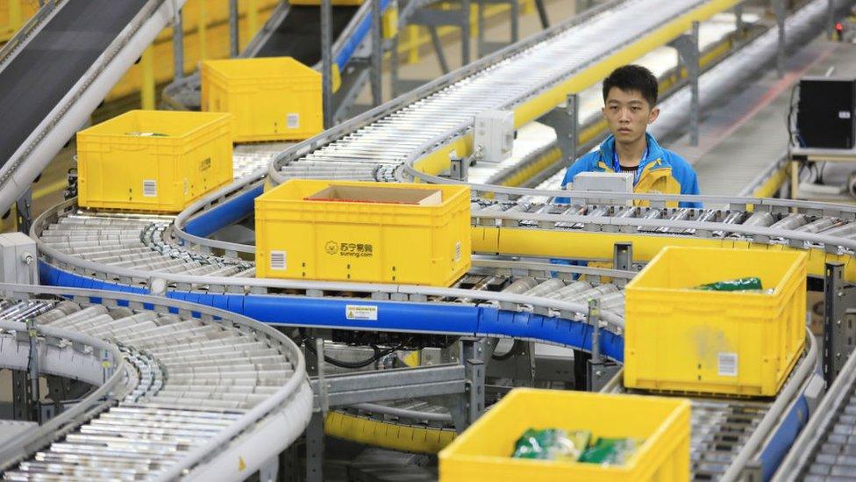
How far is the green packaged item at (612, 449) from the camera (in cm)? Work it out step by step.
Edge pixels: (582, 453), (634, 452)
Real size ~ 13.5 cm
Size in the image = sqrt((634 - 582)**2 + (453 - 452)**2) = 52 px
Focal length ~ 1570 px
Distance from the camera = focal length * real size / size in the image = 1570 * 13.5 / 52 = 407.6 cm
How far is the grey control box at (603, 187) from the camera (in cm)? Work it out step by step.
Edge pixels: (571, 187), (632, 189)
Real size ~ 29.2 cm
Size in the image = sqrt((632 - 571)**2 + (189 - 187)**2) = 61 px
Distance from the camera = focal length * real size / size in the image = 1570 * 29.2 / 61 = 751.5 cm
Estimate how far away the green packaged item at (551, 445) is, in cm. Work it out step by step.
Edge pixels: (515, 442), (588, 446)
Real size ~ 19.2 cm
Size in the image = sqrt((588 - 515)**2 + (446 - 442)**2) = 73 px
Distance from the camera = focal length * real size / size in the image = 1570 * 19.2 / 73 = 412.9 cm
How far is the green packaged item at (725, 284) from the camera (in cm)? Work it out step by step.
Edge pixels: (695, 287), (762, 285)
Real size ~ 23.6 cm
Size in the image = sqrt((762 - 695)**2 + (287 - 285)**2) = 67 px
Distance from the camera = focal length * real size / size in the image = 1570 * 23.6 / 67 = 553.0 cm
